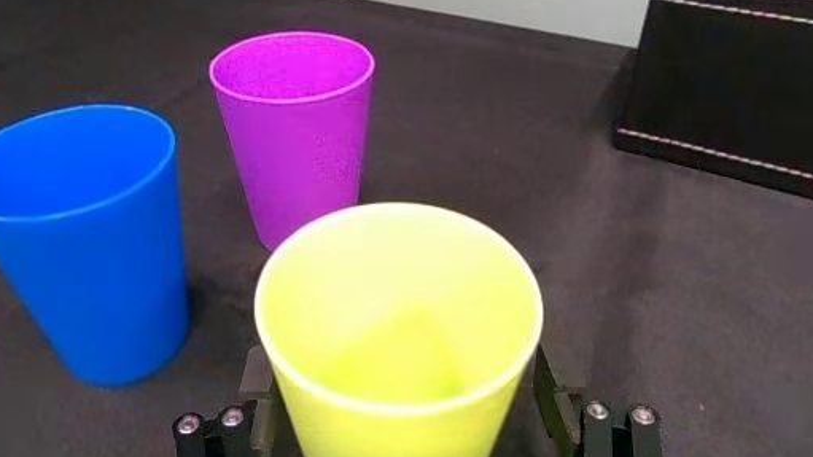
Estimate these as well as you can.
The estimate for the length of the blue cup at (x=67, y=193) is four inches.
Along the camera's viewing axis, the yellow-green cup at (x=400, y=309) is seven inches out.
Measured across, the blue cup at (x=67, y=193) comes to two inches.
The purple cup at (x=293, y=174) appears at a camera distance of nine inches.
